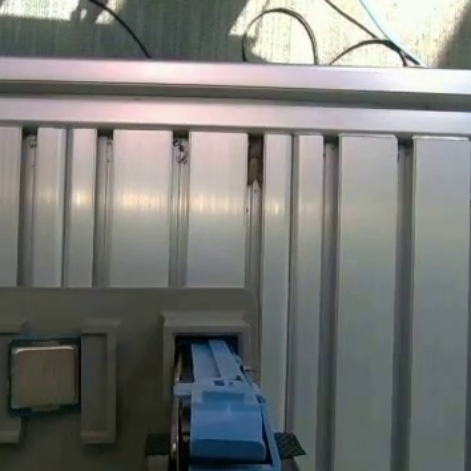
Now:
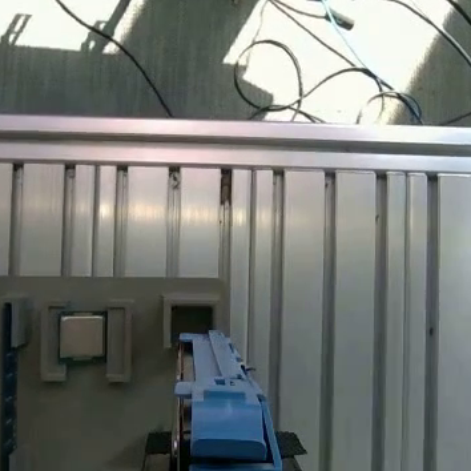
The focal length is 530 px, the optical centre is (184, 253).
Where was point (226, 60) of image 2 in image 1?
[233, 31]
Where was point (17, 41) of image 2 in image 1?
[0, 10]
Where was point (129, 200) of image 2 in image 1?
[115, 179]
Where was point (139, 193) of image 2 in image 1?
[129, 170]
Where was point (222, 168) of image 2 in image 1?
[250, 133]
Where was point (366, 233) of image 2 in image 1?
[456, 226]
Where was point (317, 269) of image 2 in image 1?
[386, 278]
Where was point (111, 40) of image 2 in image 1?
[104, 9]
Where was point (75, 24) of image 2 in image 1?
out of view
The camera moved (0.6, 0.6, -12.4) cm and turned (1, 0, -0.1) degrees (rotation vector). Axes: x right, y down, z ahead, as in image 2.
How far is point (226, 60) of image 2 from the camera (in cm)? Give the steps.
Match in image 1: (233, 31)
Lens distortion: small
Without the rotation = (233, 31) rotated by (-1, 0, 0.1) degrees = (233, 42)
Parallax in y = 42 - 60 = -18 px
Pixels from centre = 42 - 253 = -211 px
Depth = (focal length * move down - pixels from centre * move ahead) / parallax = (530 * 0.6 - (-211) * (-12.4)) / (-18) = (318 - 2616.4) / (-18) = -2298.4 / (-18) = 127.7 cm
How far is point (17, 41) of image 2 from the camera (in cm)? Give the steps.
Match in image 1: (0, 10)
Lens distortion: small
Without the rotation = (0, 10) rotated by (-1, 0, 0.1) degrees = (2, 21)
Parallax in y = 21 - 41 = -20 px
Pixels from centre = 21 - 253 = -232 px
Depth = (focal length * move down - pixels from centre * move ahead) / parallax = (530 * 0.6 - (-232) * (-12.4)) / (-20) = (318 - 2876.8) / (-20) = -2558.8 / (-20) = 127.9 cm
